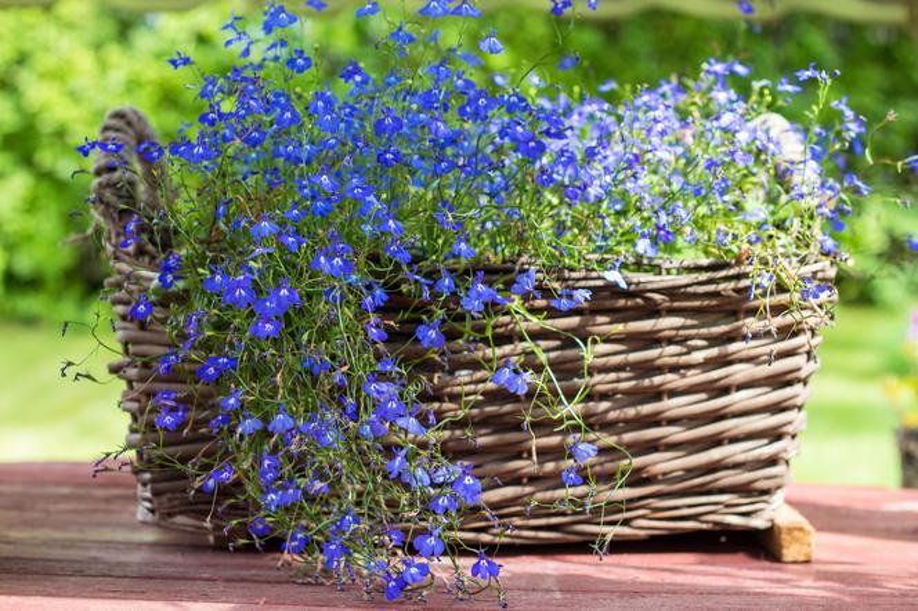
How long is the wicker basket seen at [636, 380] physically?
about 0.376 meters
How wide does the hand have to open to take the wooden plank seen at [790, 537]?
about 0.032 meters
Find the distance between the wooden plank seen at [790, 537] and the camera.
about 1.021 meters
